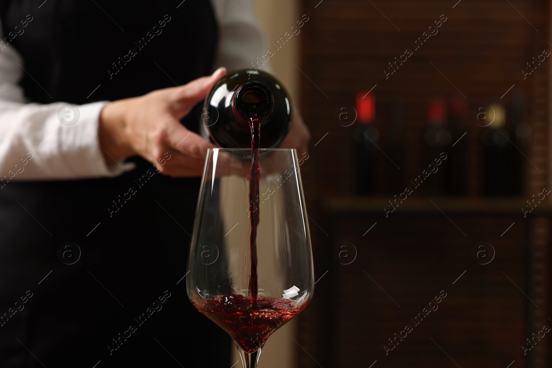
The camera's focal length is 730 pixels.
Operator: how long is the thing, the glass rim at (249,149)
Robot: about 7 cm
